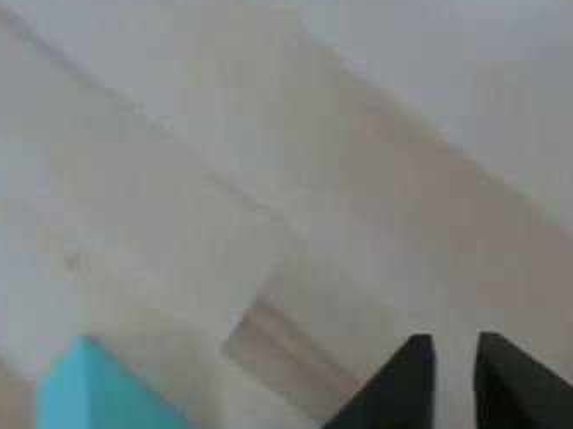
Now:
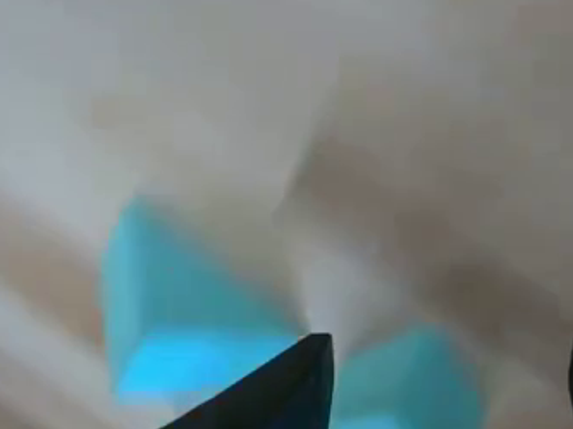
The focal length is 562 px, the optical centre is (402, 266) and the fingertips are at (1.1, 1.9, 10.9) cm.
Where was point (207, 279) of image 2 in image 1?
[142, 410]
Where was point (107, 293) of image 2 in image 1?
[41, 419]
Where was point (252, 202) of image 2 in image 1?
[194, 346]
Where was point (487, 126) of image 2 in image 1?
[391, 310]
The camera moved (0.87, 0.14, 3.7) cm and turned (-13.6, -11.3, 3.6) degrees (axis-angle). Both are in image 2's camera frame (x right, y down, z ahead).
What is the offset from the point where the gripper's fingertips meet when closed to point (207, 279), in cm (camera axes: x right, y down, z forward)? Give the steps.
Match in image 1: (142, 410)
Lens distortion: small
With the camera's turn undone = (142, 410) rotated by (13.6, 11.3, -3.6) degrees = (278, 280)
Shift in x = 278 − 207 = 71 px
Pixels from centre = 278 − 402 = -124 px
Depth = (focal length × move right − pixels from centre × move ahead) ÷ shift = (562 × 0.87 − (-124) × 3.7) ÷ 71 = (488.94 − (-458.8)) ÷ 71 = 947.74 ÷ 71 = 13.3 cm
Right of the camera = (x − centre x) × depth ÷ focal length = (207 − 402) × 13.3 ÷ 562 = -4.6 cm
Down from the camera = (y − centre y) × depth ÷ focal length = (279 − 266) × 13.3 ÷ 562 = 0.3 cm
From the fingertips = (right, down, depth) − fingertips = (-4.6, 0.3, 13.3) − (1.1, 1.9, 10.9) = (-5.7, -1.6, 2.4) cm
Would closing now pinch that exact spot? no
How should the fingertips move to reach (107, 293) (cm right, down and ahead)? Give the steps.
Match in image 1: (41, 419)
Lens distortion: small
With the camera's turn undone = (41, 419) rotated by (13.6, 11.3, -3.6) degrees = (196, 290)
Shift in x = 196 − 107 = 89 px
Pixels from centre = 196 − 402 = -206 px
Depth = (focal length × move right − pixels from centre × move ahead) ÷ shift = (562 × 0.87 − (-206) × 3.7) ÷ 89 = (488.94 − (-762.2)) ÷ 89 = 1251.14 ÷ 89 = 14.1 cm
Right of the camera = (x − centre x) × depth ÷ focal length = (107 − 402) × 14.1 ÷ 562 = -7.4 cm
Down from the camera = (y − centre y) × depth ÷ focal length = (293 − 266) × 14.1 ÷ 562 = 0.7 cm
From the fingertips = (right, down, depth) − fingertips = (-7.4, 0.7, 14.1) − (1.1, 1.9, 10.9) = (-8.5, -1.2, 3.2) cm
Would closing now pinch that exact spot? no
